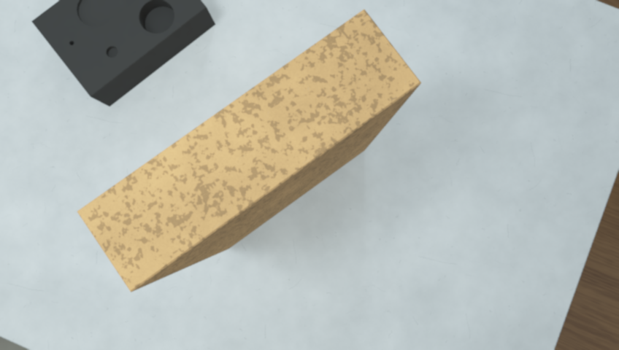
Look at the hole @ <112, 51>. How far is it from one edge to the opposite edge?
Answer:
12mm
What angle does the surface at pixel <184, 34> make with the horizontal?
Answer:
90 degrees
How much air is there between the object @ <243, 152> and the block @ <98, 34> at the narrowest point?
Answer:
153mm
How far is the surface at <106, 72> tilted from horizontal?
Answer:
0 degrees
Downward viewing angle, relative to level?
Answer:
85 degrees
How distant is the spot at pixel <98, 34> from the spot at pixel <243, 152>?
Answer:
300mm
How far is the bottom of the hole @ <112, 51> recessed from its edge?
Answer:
4mm
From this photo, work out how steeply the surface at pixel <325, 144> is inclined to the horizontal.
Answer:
1 degree
